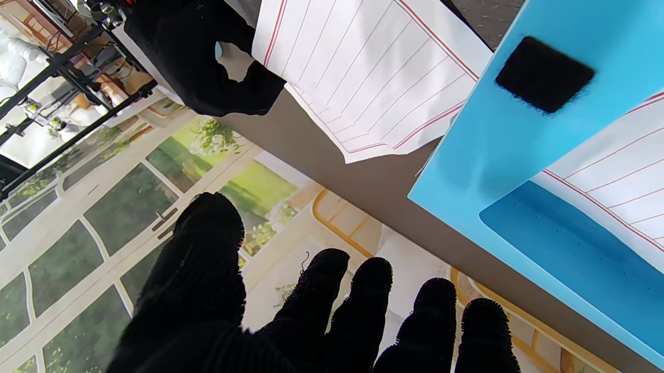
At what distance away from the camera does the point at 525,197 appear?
0.23 m

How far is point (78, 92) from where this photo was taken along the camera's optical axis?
1688 millimetres

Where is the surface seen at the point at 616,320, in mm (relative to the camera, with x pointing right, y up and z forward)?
(201, -84, 191)

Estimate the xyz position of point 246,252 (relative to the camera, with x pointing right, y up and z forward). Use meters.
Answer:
(-0.149, -0.103, 0.543)

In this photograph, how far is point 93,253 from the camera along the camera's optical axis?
0.63 m

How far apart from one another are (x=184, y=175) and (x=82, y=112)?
165.5cm

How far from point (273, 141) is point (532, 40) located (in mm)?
531

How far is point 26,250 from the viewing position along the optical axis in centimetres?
69.2

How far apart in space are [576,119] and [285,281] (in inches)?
18.07

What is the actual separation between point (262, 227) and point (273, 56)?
13.90 inches

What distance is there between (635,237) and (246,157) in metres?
0.65

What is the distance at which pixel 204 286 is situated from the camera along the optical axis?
0.06 meters

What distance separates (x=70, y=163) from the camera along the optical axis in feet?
2.79

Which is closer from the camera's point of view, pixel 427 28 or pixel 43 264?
pixel 427 28

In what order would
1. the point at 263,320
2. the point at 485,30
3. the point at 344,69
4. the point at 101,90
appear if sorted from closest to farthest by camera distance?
the point at 485,30 < the point at 344,69 < the point at 263,320 < the point at 101,90

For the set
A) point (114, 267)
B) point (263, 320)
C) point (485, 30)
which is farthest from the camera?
point (114, 267)

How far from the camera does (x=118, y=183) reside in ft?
2.46

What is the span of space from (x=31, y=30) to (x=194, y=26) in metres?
2.41

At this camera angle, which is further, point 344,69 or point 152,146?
point 152,146

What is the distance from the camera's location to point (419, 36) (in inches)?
7.33

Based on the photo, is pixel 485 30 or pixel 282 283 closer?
pixel 485 30

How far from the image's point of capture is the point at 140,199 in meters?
0.69

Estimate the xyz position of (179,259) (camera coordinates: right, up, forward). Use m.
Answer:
(-0.033, -0.014, 0.065)
